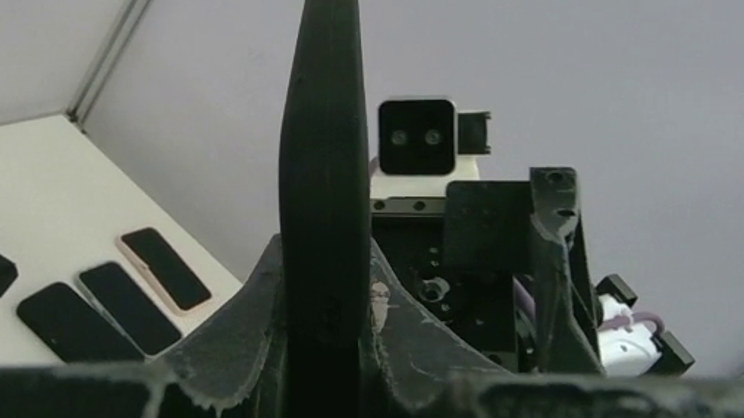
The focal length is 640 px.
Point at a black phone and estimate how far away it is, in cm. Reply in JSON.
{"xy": [169, 275], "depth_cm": 89.4}
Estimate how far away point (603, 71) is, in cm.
80.7
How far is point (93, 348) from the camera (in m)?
0.728
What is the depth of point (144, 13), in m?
1.024
